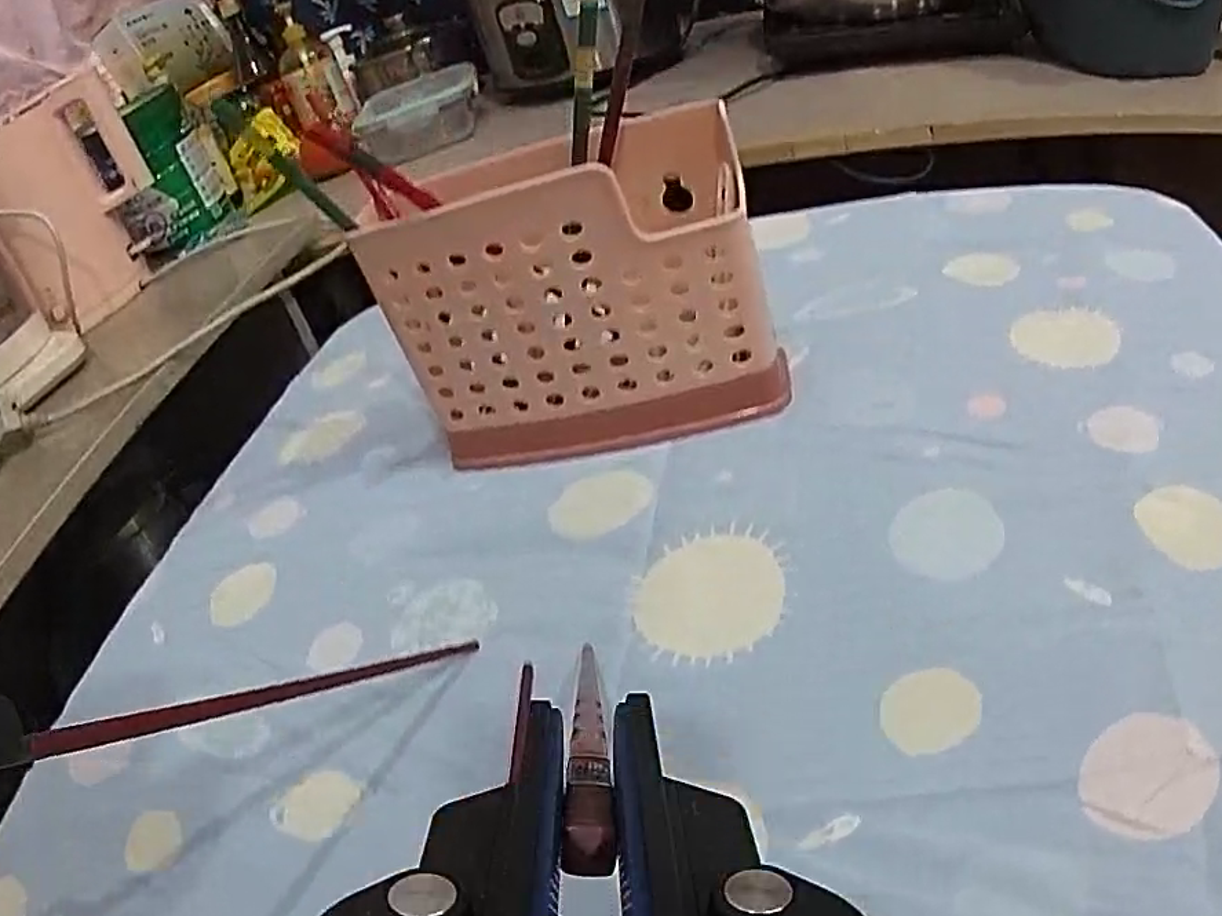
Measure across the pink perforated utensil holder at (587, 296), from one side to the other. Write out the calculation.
Physical span ≈ 15.9 cm
Opposite edges: (531, 148), (603, 451)
Span in pixels = √((603 − 531)² + (451 − 148)²) = 311 px
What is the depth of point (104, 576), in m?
0.667
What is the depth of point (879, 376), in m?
0.407
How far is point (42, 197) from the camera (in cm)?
66.2
